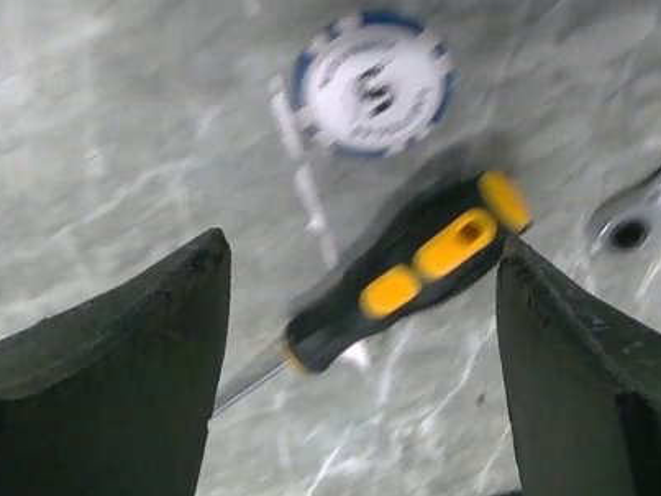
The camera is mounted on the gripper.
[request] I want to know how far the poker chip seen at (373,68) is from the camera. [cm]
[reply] ~17.6 cm
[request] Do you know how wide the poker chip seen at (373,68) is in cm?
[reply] ~4.0 cm
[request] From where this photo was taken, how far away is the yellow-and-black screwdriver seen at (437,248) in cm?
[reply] ~18.4 cm
